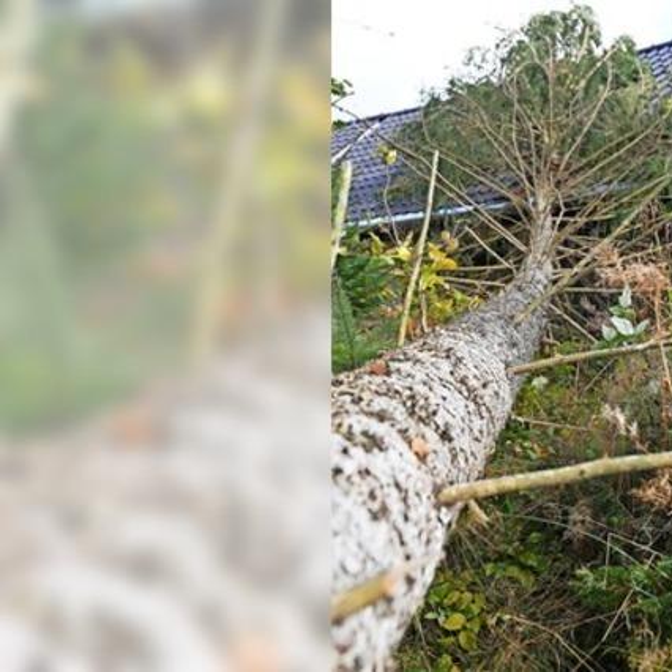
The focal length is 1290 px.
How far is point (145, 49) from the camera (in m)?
2.149
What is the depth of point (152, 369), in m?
2.156
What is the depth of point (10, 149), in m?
2.137
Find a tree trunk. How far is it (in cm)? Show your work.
Position in the image: (420, 456)
Edge pixels: (338, 668), (533, 254)
Apparent size = sqrt((533 - 338)**2 + (668 - 254)**2) = 458 px
True size ~ 108.0 cm
Distance = focal length * true size / apparent size = 1290 * 108.0 / 458 = 304.2 cm
